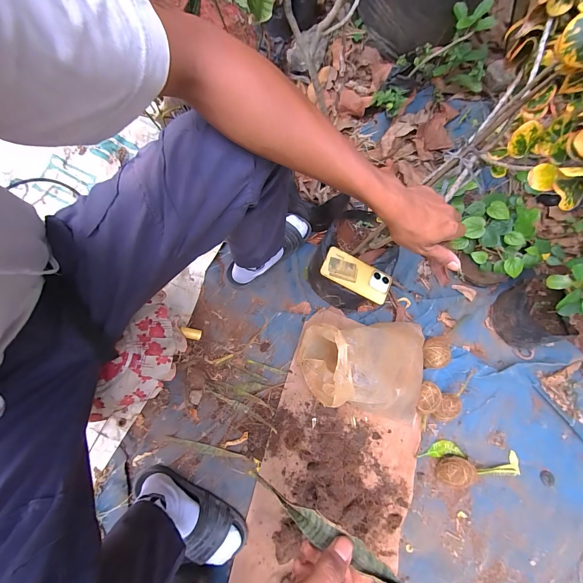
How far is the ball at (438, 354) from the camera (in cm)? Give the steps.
Opposite edges: (436, 336), (436, 369)
Real size across the line of sight ~ 8.7 cm
Size in the image = 369 - 336 = 33 px
Focal length ~ 290 px
Distance from the camera = focal length * real size / size in the image = 290 * 8.7 / 33 = 76.5 cm
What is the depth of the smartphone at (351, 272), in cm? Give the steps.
Opposite edges: (324, 259), (388, 293)
Real size across the line of sight ~ 17.1 cm
Size in the image = sqrt((388 - 324)**2 + (293 - 259)**2) = 72 px
Distance from the camera = focal length * real size / size in the image = 290 * 17.1 / 72 = 68.9 cm
